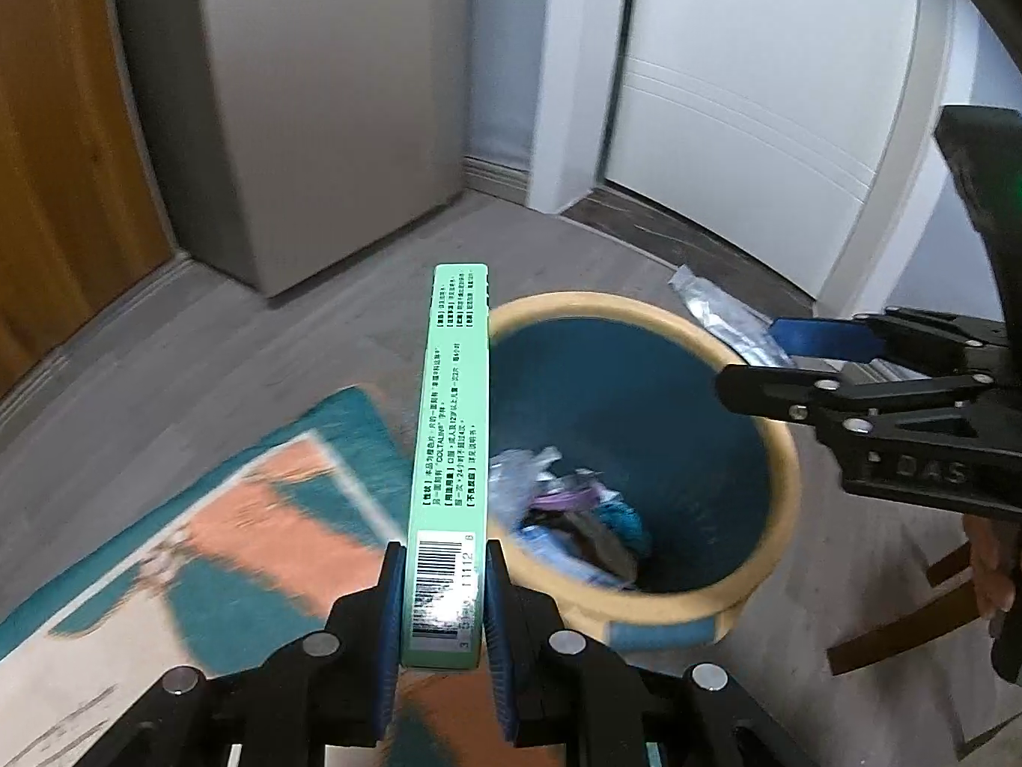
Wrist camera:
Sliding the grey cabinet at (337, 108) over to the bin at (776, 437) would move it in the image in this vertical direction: down.
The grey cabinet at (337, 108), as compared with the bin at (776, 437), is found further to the left in the image.
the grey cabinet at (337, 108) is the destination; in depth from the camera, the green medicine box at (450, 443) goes farther
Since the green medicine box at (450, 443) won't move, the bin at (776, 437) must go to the left in the image to meet it.
